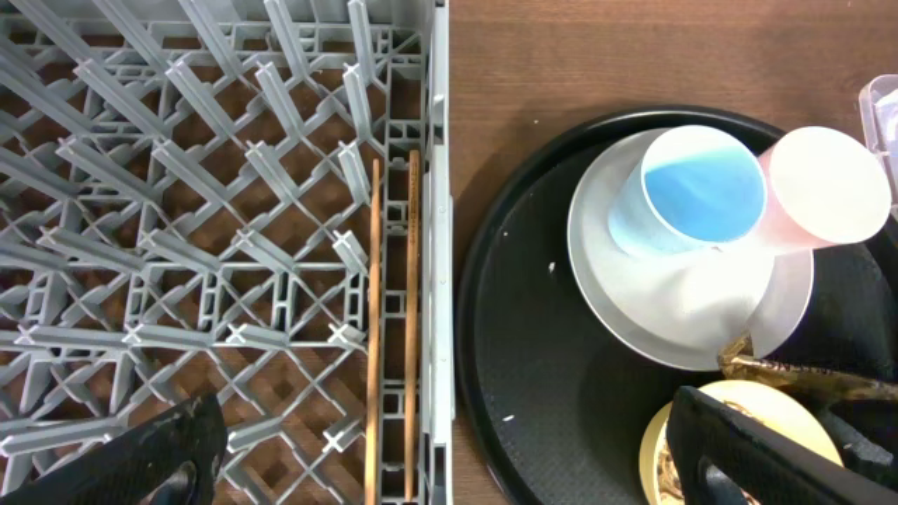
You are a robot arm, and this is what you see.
Looking at the large round black plastic tray at pixel (566,394) and the pale round plate at pixel (678,302), the one lying closer to the gripper's fingertips is the large round black plastic tray.
Moving the pale round plate at pixel (678,302) over to the pink cup at pixel (828,183) requires a horizontal shift in the frame to the right.
Looking at the blue cup at pixel (691,204), you'd find the gripper off to the left in this shot.
Looking at the image, the blue cup at pixel (691,204) is positioned relative to the pale round plate at pixel (678,302) in this vertical direction: up.
The vertical direction in the picture that takes the pink cup at pixel (828,183) to the pale round plate at pixel (678,302) is down.
